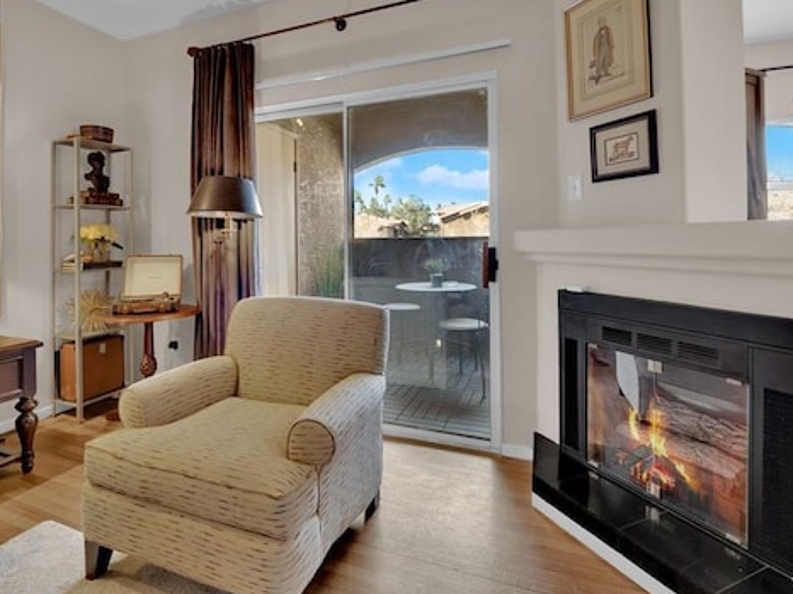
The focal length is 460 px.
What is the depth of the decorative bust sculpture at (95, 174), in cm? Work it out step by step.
Opposite edges: (96, 151), (96, 192)
Real span ≈ 28.7 cm
Span in pixels = 192 - 151 = 41 px
Depth = focal length × real span / span in pixels = 460 × 28.7 / 41 = 322.0 cm
